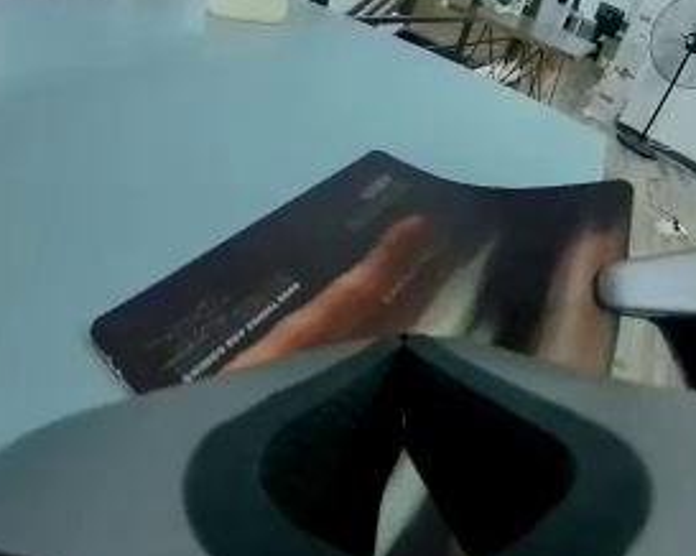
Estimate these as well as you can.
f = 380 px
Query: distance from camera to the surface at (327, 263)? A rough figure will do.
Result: Around 21 cm
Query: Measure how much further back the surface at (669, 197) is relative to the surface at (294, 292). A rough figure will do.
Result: Around 193 cm
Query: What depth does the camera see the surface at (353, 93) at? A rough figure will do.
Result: Around 36 cm
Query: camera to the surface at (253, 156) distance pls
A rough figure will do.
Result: Around 26 cm
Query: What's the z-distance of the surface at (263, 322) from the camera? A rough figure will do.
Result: Around 17 cm
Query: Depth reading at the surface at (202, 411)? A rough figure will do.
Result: Around 8 cm
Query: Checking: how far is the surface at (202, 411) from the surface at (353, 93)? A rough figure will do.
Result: Around 36 cm
